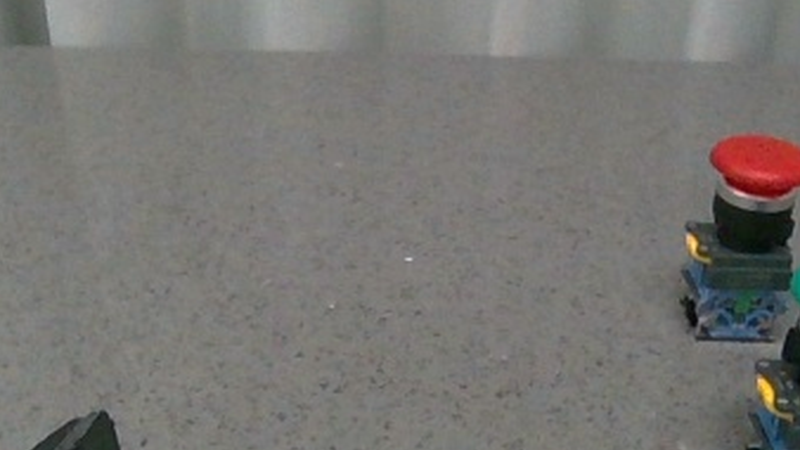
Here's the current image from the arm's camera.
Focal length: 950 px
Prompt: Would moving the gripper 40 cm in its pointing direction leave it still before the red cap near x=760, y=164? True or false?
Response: false

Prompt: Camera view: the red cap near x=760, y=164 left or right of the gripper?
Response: right

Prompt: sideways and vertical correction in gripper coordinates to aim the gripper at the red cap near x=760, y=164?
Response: right 12.6 cm, then down 8.4 cm

